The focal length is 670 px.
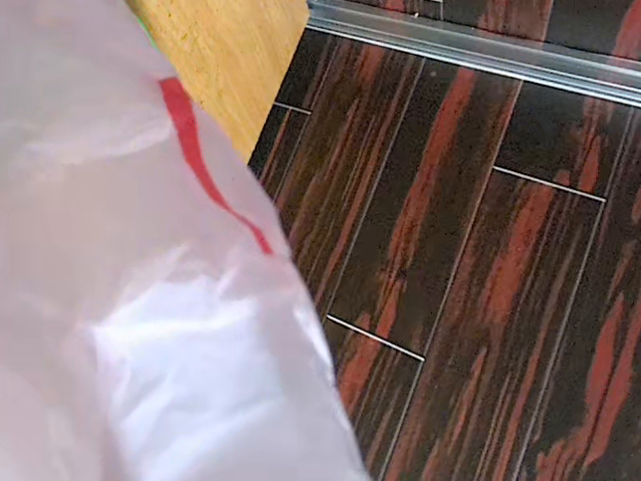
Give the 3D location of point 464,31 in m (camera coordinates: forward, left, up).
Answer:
(0.887, -0.161, 0.240)

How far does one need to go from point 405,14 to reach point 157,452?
0.880 meters

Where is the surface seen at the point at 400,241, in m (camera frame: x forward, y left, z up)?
(0.862, -0.080, 0.002)

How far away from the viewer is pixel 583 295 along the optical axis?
83.1cm

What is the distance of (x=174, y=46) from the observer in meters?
0.586

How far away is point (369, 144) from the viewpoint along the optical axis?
2.943 feet

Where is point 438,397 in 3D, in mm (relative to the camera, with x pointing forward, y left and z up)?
(818, -108, -152)

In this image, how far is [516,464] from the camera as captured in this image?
2.616ft

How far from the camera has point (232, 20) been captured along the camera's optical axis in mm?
686

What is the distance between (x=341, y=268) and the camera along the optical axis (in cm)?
86.0

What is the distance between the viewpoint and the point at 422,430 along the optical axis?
0.810m

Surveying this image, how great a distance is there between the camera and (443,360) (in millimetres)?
826

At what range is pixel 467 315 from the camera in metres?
0.836
